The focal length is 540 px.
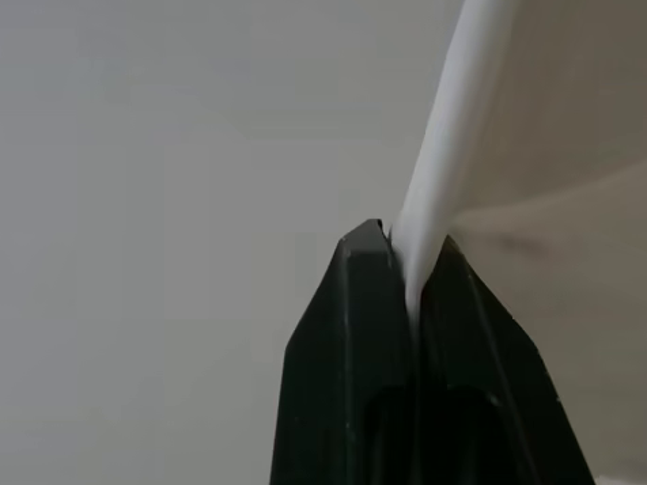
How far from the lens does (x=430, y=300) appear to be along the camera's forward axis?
0.07 meters

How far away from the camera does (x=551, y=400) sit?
0.06 metres

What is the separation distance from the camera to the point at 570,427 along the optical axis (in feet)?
0.21

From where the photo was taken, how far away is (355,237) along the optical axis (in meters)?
0.08

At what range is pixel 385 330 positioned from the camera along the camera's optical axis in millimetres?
68

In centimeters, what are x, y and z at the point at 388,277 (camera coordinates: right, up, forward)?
(0.9, -0.5, 7.3)

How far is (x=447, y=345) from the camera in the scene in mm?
66

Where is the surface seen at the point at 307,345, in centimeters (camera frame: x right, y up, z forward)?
(-0.2, -1.3, 6.8)

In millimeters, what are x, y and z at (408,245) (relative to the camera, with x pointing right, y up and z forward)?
(12, 0, 76)

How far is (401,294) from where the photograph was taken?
0.07m

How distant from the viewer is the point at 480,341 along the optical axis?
0.07m

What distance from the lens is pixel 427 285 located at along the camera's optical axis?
72 millimetres
